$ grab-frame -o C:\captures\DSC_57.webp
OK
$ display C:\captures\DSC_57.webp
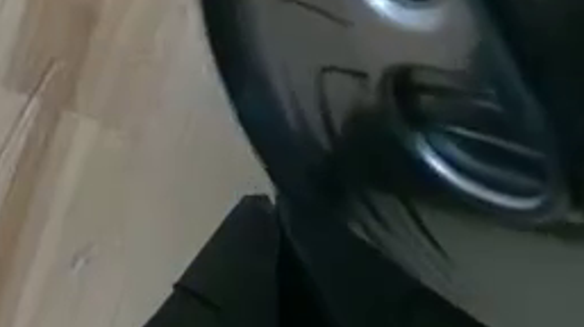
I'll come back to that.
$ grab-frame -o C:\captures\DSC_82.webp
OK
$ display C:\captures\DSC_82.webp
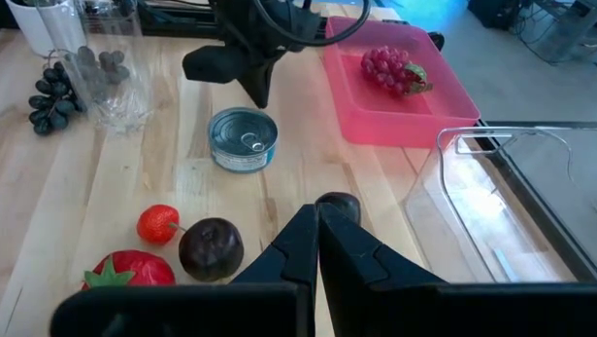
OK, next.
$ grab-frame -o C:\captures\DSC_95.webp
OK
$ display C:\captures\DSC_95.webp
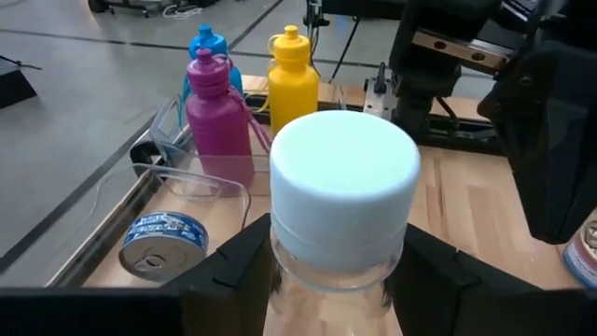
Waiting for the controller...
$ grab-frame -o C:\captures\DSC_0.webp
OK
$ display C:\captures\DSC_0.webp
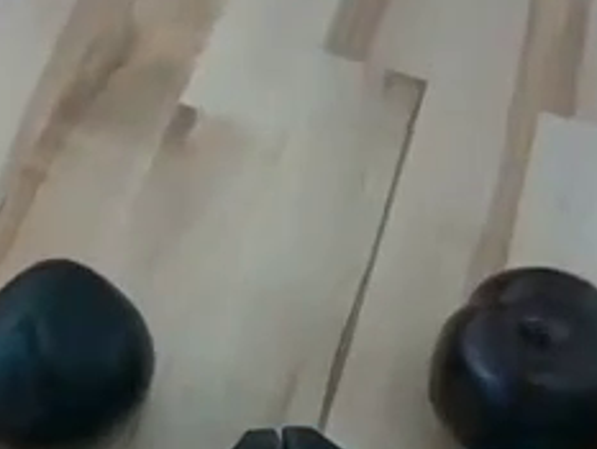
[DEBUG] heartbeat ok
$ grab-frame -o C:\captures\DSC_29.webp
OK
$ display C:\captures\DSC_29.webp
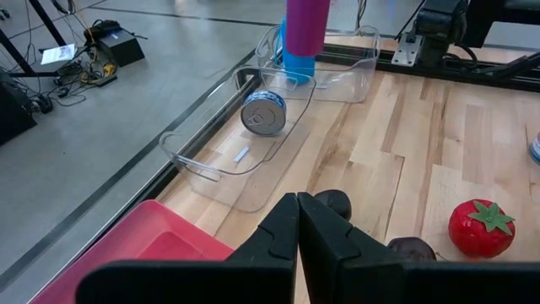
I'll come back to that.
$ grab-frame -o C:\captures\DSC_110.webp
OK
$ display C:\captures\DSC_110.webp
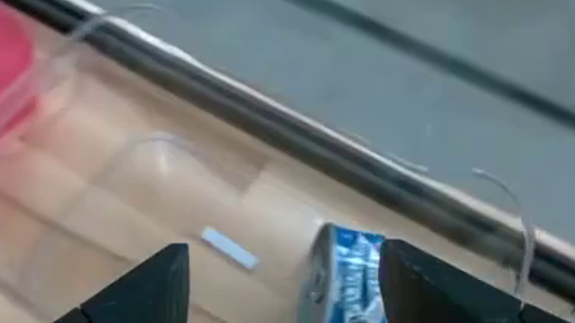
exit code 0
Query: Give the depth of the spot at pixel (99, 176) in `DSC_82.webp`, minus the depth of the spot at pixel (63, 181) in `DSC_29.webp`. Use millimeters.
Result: -1381 millimetres
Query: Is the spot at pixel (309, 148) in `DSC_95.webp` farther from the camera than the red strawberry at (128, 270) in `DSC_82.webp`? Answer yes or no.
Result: no
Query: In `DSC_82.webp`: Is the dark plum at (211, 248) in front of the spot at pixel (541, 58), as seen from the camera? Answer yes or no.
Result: yes
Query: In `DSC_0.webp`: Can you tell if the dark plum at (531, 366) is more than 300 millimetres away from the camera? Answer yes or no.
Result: no
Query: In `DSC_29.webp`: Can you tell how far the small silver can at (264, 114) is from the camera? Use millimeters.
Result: 509 millimetres
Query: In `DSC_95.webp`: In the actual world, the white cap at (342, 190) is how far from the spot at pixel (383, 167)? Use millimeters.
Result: 11 millimetres
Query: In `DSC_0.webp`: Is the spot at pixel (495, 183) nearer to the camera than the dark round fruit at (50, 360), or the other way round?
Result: the dark round fruit at (50, 360)
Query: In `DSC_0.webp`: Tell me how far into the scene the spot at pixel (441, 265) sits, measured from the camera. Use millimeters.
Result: 294 millimetres
